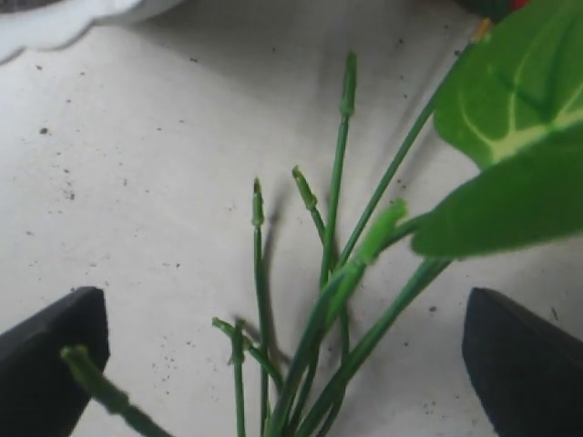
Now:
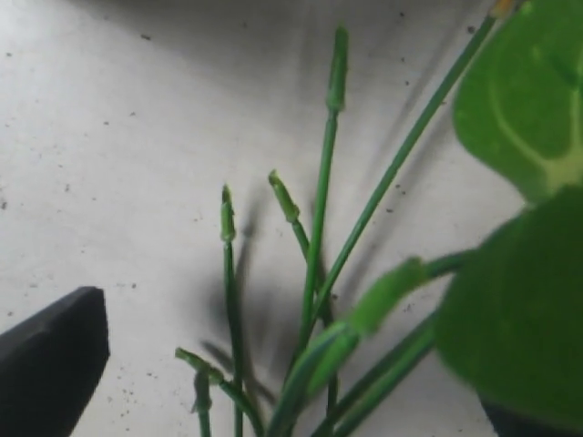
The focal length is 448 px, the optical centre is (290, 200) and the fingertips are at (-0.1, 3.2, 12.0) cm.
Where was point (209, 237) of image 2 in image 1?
[240, 223]
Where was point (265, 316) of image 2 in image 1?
[288, 291]
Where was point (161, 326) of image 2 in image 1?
[200, 300]
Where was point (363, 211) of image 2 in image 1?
[370, 201]
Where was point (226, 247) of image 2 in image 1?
[256, 231]
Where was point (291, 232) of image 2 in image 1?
[309, 219]
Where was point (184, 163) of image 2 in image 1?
[222, 161]
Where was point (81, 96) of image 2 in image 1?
[140, 106]
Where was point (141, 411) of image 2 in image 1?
[180, 376]
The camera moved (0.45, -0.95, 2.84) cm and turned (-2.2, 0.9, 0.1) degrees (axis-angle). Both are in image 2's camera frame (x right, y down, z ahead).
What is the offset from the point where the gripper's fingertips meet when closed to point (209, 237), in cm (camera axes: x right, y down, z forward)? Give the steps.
In image 1: (240, 223)
Lens distortion: small
With the camera's turn undone = (240, 223) rotated by (2.2, -0.9, -0.1) degrees = (233, 206)
Parallax in y = 206 - 237 = -31 px
Pixels from centre = 206 - 200 = 6 px
Depth = (focal length × move down - pixels from centre × move ahead) / parallax = (448 × (-0.95) - 6 × 2.84) / (-31) = (-425.6 - 17.04) / (-31) = -442.64 / (-31) = 14.3 cm
Right of the camera = (x - centre x) × depth / focal length = (209 - 290) × 14.3 / 448 = -2.6 cm
Down from the camera = (y - centre y) × depth / focal length = (237 - 200) × 14.3 / 448 = 1.2 cm
Offset = (right, down, depth) - fingertips = (-2.6, 1.2, 14.3) - (-0.1, 3.2, 12.0) = (-2.5, -2.0, 2.3) cm
Between the fingers? no
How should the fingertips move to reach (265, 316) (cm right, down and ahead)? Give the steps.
In image 1: (288, 291)
Lens distortion: small
With the camera's turn undone = (288, 291) rotated by (2.2, -0.9, -0.1) degrees = (281, 273)
Parallax in y = 273 - 316 = -43 px
Pixels from centre = 273 - 200 = 73 px
Depth = (focal length × move down - pixels from centre × move ahead) / parallax = (448 × (-0.95) - 73 × 2.84) / (-43) = (-425.6 - 207.32) / (-43) = -632.92 / (-43) = 14.7 cm
Right of the camera = (x - centre x) × depth / focal length = (265 - 290) × 14.7 / 448 = -0.8 cm
Down from the camera = (y - centre y) × depth / focal length = (316 - 200) × 14.7 / 448 = 3.8 cm
Offset = (right, down, depth) - fingertips = (-0.8, 3.8, 14.7) - (-0.1, 3.2, 12.0) = (-0.7, 0.6, 2.7) cm
Between the fingers? no
